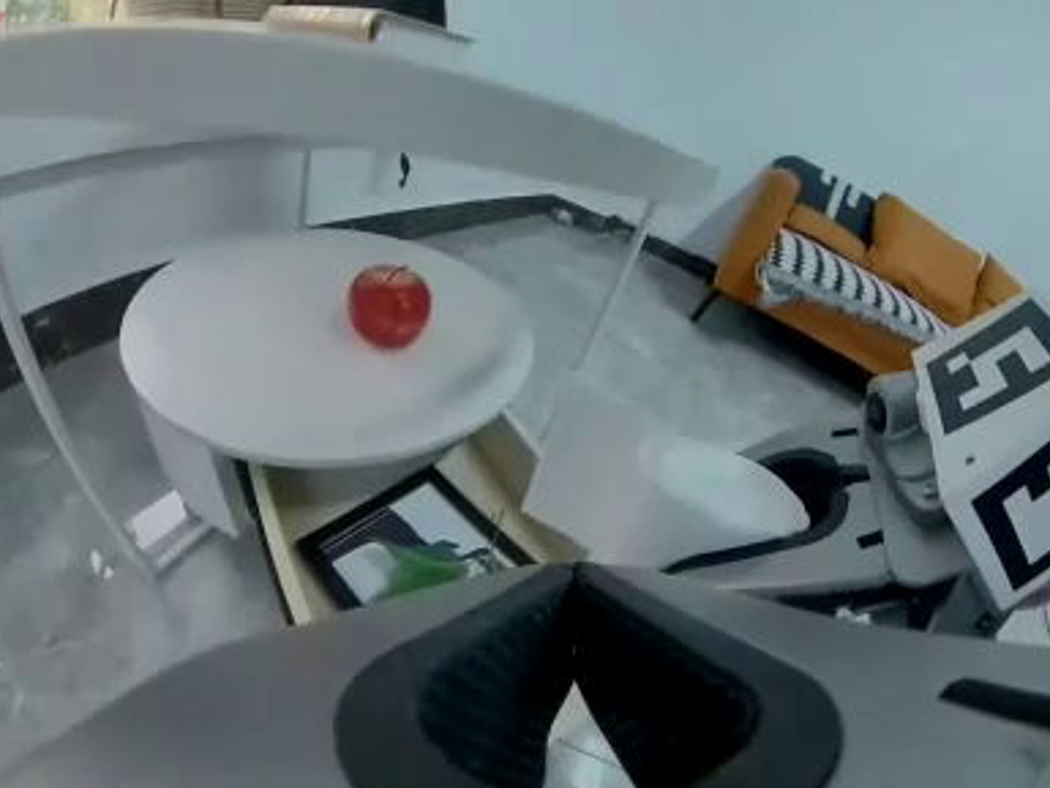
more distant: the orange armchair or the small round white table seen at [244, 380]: orange armchair
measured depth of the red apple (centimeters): 36
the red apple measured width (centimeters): 8
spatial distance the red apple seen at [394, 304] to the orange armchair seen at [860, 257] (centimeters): 168
